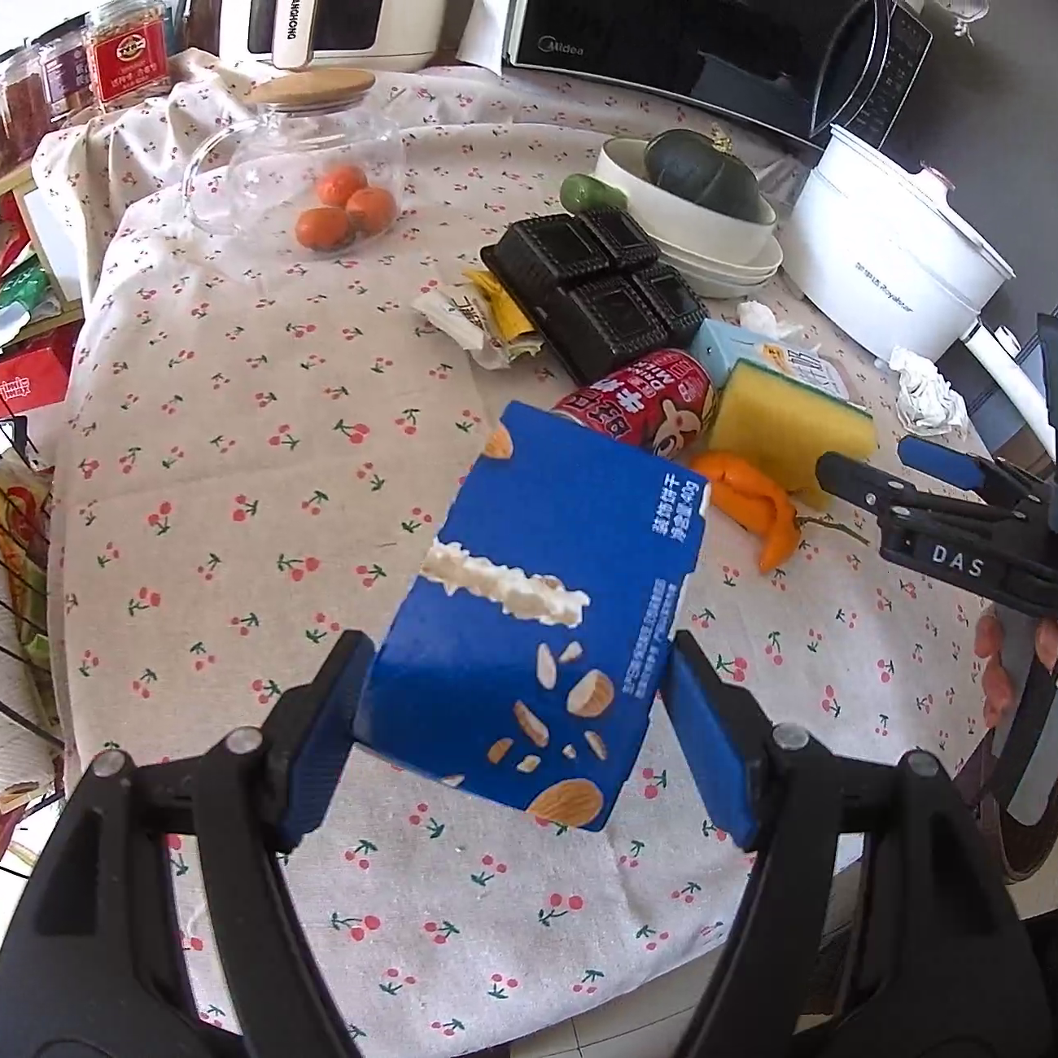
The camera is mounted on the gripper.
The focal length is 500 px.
Judging by the image, how wide do you think the blue biscuit box is?
A. 1.4cm
B. 0.7cm
C. 2.8cm
D. 5.7cm
D
Could you tell me how far apart the white electric pot near (877, 247) and the sponge near (773, 420) really are?
A. 18.2cm
B. 26.0cm
B
Which lies at a shorter distance from the camera: the blue biscuit box or the dark squash near (683, 163)?
A. the dark squash
B. the blue biscuit box
B
Out of the sponge near (773, 420) and the white electric pot, which one is the farther away?
A. the white electric pot
B. the sponge
A
